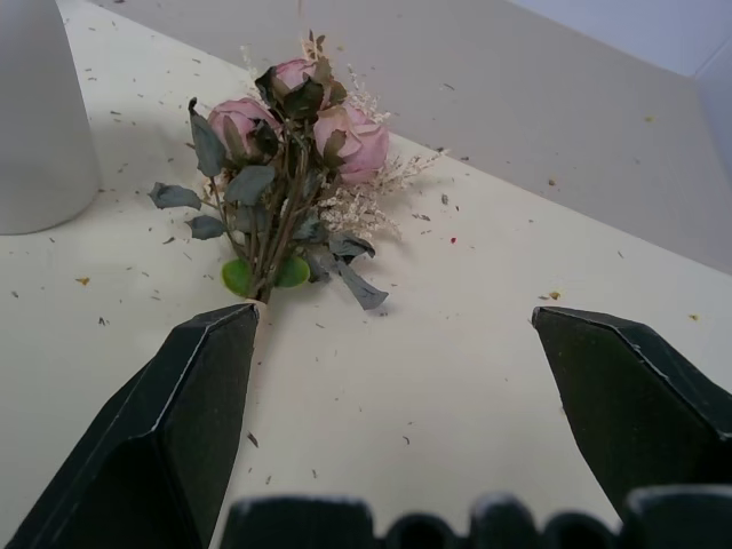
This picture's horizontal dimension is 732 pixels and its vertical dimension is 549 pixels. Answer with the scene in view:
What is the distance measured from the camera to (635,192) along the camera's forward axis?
1.449 ft

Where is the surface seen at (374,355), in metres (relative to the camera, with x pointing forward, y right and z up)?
(0.249, 0.008, -0.045)

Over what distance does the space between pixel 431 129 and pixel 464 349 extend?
0.218 metres

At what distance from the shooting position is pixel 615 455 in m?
0.075

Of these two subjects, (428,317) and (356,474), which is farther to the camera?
(428,317)

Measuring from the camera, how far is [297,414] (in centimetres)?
21.9

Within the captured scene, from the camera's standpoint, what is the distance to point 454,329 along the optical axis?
0.275 metres

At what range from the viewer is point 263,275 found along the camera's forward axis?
0.242 m

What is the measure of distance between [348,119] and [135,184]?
0.135 metres

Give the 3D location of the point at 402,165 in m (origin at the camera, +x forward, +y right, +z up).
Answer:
(0.357, 0.033, 0.086)

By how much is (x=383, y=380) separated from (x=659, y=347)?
18.0 cm

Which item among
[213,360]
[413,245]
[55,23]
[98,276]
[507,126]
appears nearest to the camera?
[213,360]

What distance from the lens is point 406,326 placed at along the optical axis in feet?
0.873

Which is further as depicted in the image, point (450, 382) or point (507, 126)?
point (507, 126)

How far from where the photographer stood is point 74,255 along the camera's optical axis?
9.33 inches

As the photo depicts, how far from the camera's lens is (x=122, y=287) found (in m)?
0.234

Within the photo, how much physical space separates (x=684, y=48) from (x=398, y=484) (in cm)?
67.0

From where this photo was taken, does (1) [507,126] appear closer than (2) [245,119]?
No

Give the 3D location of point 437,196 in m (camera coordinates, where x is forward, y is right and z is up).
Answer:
(0.348, 0.059, 0.060)

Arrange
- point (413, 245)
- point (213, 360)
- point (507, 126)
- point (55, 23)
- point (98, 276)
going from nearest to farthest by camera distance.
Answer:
point (213, 360) → point (55, 23) → point (98, 276) → point (413, 245) → point (507, 126)

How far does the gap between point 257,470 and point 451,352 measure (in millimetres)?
125

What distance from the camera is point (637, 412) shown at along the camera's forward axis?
0.070 m

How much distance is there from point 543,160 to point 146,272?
0.359 metres
